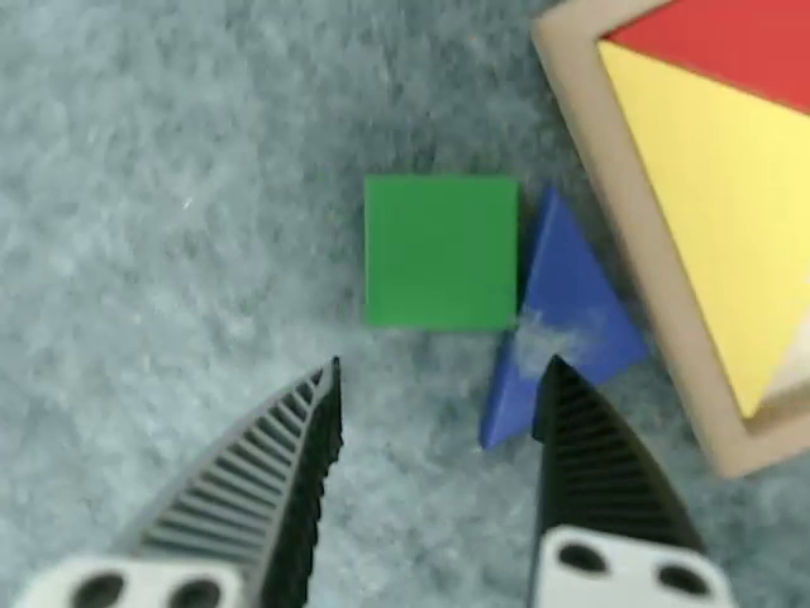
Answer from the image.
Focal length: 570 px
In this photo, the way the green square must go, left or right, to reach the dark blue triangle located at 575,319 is right.
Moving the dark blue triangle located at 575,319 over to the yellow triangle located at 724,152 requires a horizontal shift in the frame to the right.
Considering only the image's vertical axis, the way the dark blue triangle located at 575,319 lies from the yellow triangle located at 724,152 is down.
